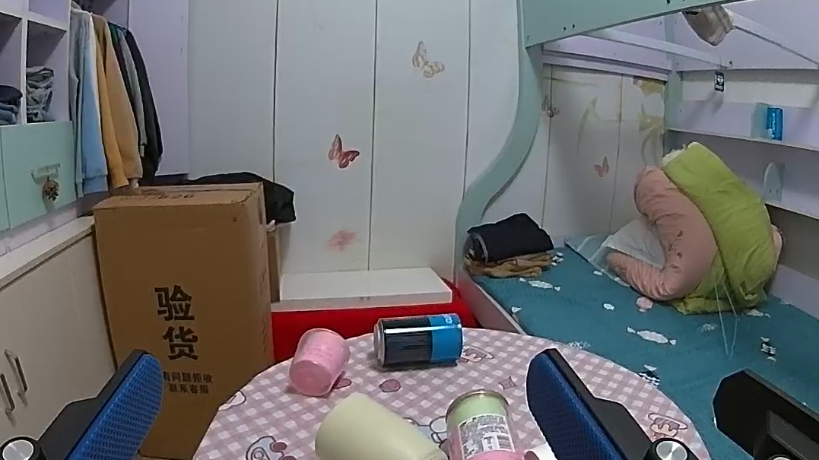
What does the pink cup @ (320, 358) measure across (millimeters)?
62 millimeters

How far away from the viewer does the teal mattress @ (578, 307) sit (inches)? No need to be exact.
56 inches

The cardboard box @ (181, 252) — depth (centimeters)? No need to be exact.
116 centimeters

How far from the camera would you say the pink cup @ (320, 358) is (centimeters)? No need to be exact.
55 centimeters

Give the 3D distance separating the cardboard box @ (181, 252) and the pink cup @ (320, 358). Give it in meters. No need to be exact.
0.74 meters

